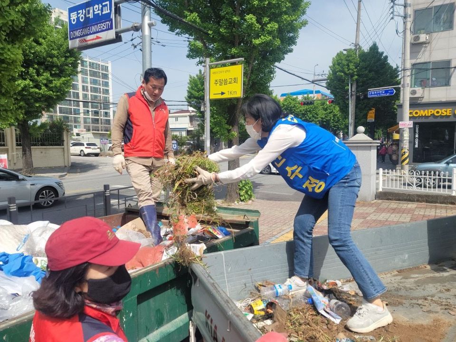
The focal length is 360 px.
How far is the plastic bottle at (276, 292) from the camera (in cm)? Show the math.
Edges: (261, 294), (292, 287)
Actual size ≈ 26.6 cm
Size in pixels = sqrt((292 - 261)^2 + (294 - 287)^2) = 32 px
Depth = focal length * actual size / size in pixels = 360 * 26.6 / 32 = 299.2 cm
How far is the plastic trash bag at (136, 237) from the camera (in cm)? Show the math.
Edges: (115, 232), (153, 245)
Actual size ≈ 36.8 cm
Size in pixels = sqrt((153 - 115)^2 + (245 - 232)^2) = 40 px
Depth = focal length * actual size / size in pixels = 360 * 36.8 / 40 = 331.2 cm
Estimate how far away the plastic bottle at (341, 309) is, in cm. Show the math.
Edges: (330, 300), (350, 315)
Actual size ≈ 19.9 cm
Size in pixels = sqrt((350 - 330)^2 + (315 - 300)^2) = 25 px
Depth = focal length * actual size / size in pixels = 360 * 19.9 / 25 = 286.6 cm
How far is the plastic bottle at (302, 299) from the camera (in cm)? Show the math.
Edges: (291, 302), (312, 302)
Actual size ≈ 17.5 cm
Size in pixels = 312 - 291 = 21 px
Depth = focal length * actual size / size in pixels = 360 * 17.5 / 21 = 300.0 cm
